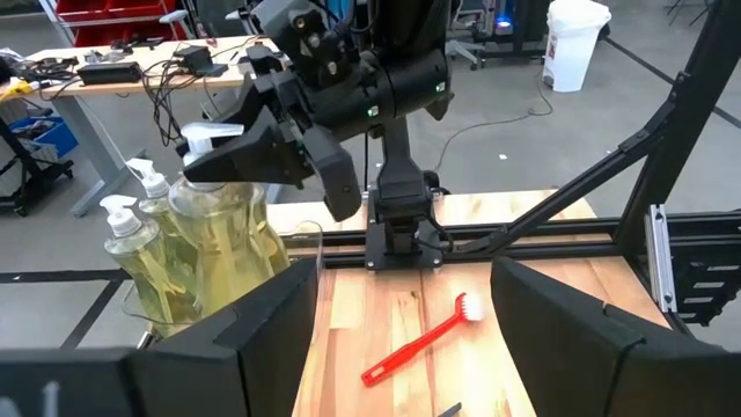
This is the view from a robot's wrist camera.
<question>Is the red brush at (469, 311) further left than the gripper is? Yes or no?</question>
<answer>No</answer>
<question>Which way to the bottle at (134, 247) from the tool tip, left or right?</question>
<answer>Left</answer>
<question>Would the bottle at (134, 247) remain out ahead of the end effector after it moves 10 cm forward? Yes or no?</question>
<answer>Yes</answer>
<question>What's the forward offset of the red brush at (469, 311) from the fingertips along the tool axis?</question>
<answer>13.7 in</answer>
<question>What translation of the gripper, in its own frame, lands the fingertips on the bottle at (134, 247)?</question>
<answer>Left 11.4 in, down 5.2 in, forward 11.7 in</answer>
